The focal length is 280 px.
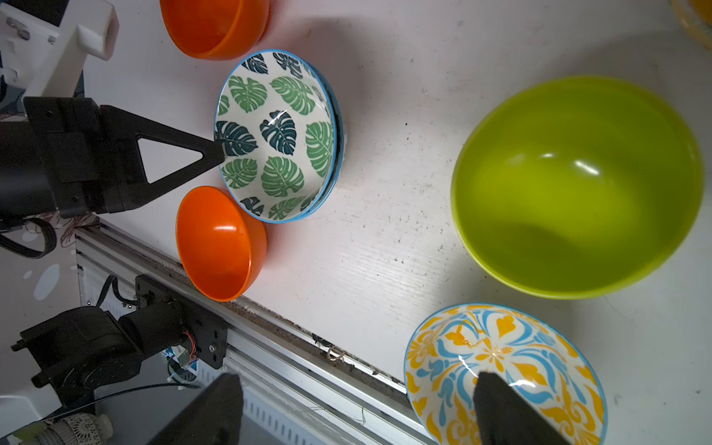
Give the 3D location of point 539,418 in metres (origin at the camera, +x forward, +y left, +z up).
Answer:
(0.071, -0.047, -0.047)

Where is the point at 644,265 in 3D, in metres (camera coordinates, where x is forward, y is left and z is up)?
(0.142, -0.146, -0.021)

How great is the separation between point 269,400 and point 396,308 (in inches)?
8.65

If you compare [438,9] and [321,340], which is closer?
[438,9]

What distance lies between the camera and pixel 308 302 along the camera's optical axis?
0.31 m

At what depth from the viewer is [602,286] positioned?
0.15 metres

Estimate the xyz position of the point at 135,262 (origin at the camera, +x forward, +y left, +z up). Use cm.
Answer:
(44.3, 34.6, -5.9)

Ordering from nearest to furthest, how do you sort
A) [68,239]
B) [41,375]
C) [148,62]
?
[41,375], [148,62], [68,239]

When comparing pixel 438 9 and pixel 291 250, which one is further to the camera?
pixel 291 250

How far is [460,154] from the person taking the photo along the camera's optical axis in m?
0.17

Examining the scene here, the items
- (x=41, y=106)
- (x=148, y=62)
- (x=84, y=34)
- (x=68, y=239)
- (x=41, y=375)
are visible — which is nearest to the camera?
(x=41, y=106)

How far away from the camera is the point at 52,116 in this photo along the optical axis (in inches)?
6.56

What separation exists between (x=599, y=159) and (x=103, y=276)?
0.69m

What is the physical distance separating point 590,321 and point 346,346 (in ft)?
0.69

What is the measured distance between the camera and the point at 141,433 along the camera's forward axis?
52.9 cm

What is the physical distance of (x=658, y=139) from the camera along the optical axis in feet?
0.47

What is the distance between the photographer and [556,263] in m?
0.18

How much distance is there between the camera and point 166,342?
1.226 ft

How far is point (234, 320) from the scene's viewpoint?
36.4 cm

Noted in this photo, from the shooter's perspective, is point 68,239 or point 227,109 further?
point 68,239

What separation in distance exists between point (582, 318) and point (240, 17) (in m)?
0.34

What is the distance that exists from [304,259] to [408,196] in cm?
13.1

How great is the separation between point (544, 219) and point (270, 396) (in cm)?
35.4
